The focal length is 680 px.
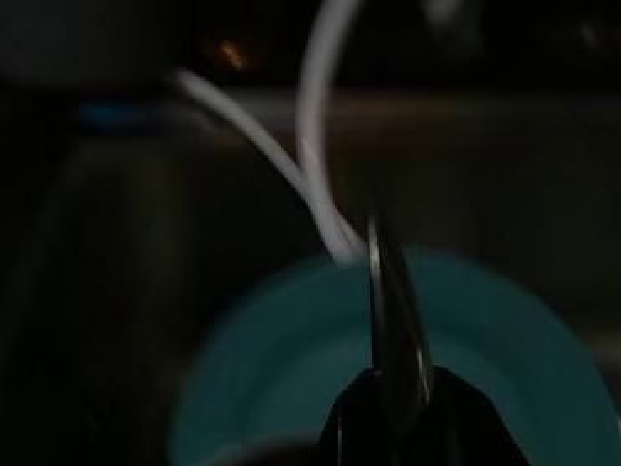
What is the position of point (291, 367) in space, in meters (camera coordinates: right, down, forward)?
(-0.009, 0.064, 0.319)

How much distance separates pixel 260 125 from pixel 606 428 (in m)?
0.250

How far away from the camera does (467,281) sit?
0.306 meters

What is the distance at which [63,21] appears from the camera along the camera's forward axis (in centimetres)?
37.5

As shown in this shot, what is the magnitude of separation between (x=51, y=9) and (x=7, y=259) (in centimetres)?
16.0

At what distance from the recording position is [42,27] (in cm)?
37.7

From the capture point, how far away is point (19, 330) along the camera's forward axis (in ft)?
0.858

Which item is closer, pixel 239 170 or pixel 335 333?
pixel 335 333

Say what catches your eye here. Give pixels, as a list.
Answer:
- thin utensil (382, 313)

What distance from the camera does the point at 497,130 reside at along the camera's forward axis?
1.377 feet

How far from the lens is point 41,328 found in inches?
11.09

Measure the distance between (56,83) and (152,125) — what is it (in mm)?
55

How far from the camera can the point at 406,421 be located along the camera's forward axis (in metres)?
0.083

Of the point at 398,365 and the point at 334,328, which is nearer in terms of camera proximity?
the point at 398,365

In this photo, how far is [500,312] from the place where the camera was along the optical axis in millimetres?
305

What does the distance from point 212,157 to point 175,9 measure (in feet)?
0.288

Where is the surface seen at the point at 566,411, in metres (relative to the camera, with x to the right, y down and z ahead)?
(0.117, 0.081, 0.297)

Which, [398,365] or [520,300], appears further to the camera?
[520,300]
